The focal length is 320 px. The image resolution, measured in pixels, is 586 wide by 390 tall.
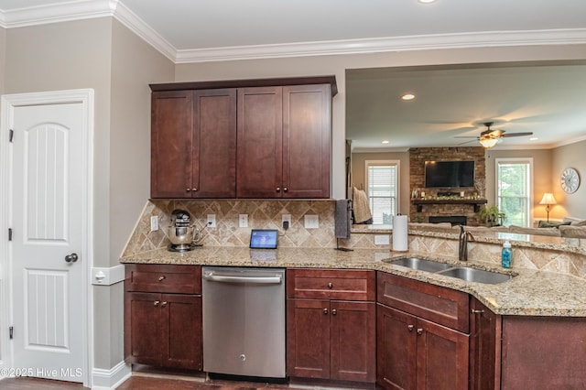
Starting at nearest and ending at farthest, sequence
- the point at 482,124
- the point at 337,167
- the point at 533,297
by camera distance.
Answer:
the point at 533,297, the point at 337,167, the point at 482,124

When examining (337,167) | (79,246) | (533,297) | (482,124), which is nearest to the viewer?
(533,297)

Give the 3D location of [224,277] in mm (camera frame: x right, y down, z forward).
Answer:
(-491, 597, 2336)

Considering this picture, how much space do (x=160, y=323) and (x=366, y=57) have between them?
274 centimetres

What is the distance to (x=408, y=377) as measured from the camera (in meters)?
2.02

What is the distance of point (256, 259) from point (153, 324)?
35.9 inches

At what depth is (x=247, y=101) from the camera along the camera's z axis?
2637 mm

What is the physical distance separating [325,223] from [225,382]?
58.4 inches

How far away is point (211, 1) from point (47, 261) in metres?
2.19

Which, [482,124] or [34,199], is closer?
[34,199]

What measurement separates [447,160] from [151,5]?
792 cm

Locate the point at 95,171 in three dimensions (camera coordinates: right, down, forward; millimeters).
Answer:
(-1389, -164, 2283)

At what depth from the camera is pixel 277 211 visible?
3.03 meters

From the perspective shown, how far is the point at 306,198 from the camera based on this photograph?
2586 millimetres

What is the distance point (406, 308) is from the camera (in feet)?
6.72

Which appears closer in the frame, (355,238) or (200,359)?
(200,359)

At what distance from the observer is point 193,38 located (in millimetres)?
2779

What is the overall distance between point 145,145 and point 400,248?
2.27 m

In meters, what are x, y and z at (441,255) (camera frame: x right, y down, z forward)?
(1.16, 0.47, 2.53)

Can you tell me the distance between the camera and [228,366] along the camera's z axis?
7.73ft

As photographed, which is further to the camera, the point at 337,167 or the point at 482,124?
the point at 482,124

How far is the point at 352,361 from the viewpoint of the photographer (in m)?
2.25

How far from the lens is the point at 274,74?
9.62 ft
